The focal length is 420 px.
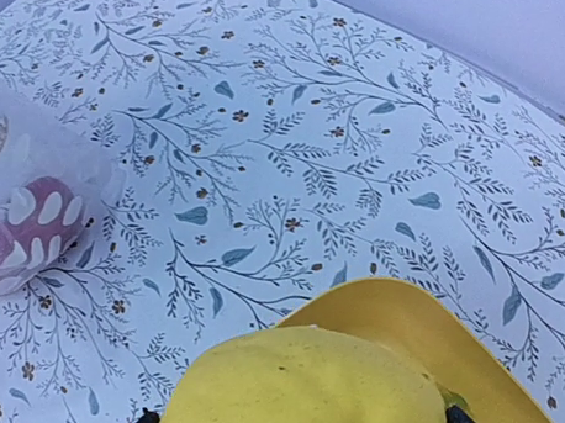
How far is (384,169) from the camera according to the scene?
0.41 meters

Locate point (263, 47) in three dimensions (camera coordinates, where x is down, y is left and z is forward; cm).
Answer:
(-20.4, 2.5, 49.8)

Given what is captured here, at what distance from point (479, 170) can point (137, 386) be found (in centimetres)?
39.1

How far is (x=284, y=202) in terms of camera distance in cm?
40.1

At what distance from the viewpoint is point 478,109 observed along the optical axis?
433mm

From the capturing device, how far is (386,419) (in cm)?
7.0

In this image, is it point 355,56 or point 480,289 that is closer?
point 480,289

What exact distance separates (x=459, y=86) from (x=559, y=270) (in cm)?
23.7

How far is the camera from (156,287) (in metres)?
0.38

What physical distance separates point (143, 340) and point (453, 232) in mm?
303

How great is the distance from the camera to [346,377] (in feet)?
0.25

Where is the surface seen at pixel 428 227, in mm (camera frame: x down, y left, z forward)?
(15, -137, 378)

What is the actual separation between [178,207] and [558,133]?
43.3 cm

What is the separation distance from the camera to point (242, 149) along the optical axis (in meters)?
0.43

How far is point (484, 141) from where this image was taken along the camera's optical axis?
414 millimetres

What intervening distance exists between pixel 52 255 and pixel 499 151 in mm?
454

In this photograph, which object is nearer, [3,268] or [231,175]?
[3,268]

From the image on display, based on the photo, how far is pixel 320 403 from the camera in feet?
0.23

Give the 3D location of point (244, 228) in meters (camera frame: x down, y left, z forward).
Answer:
(0.016, 0.035, 0.394)

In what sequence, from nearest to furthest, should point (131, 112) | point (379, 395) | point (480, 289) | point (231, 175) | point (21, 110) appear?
1. point (379, 395)
2. point (21, 110)
3. point (480, 289)
4. point (231, 175)
5. point (131, 112)

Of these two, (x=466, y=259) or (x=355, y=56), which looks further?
(x=355, y=56)

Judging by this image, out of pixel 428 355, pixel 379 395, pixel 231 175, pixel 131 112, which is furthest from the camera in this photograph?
pixel 131 112

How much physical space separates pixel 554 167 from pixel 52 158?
48.4 centimetres
